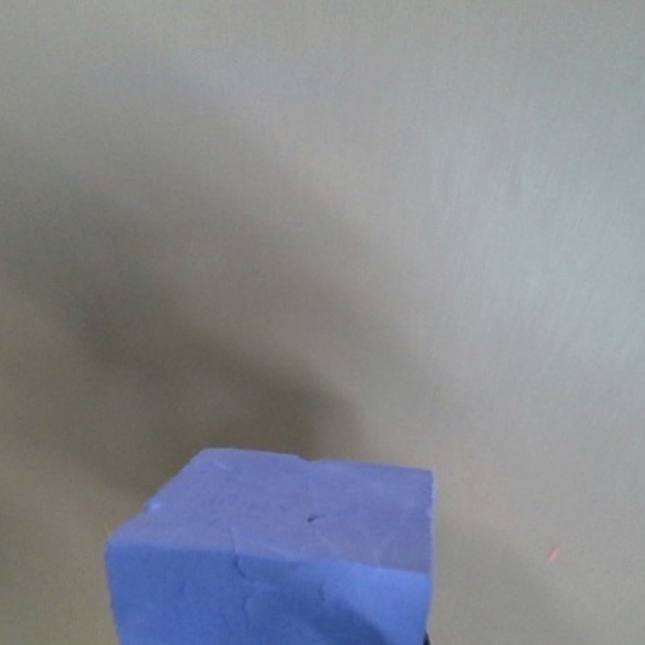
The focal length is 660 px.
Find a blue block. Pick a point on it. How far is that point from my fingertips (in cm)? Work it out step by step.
Where the fingertips would meet: at (283, 642), depth ~ 16.4 cm
Blue block: at (272, 577), depth ~ 11.8 cm
Ahead = object depth - fingertip depth = 11.8 - 16.4 = -4.6 cm
Right of the fingertips ~ 0.1 cm
Down from the fingertips ~ -2.8 cm
Total distance = sqrt(ahead**2 + right**2 + down**2) = sqrt((-4.6)**2 + 0.1**2 + (-2.8)**2) = 5.4 cm
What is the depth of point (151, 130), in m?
0.226
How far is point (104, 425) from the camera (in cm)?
25.4
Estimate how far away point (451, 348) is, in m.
0.235
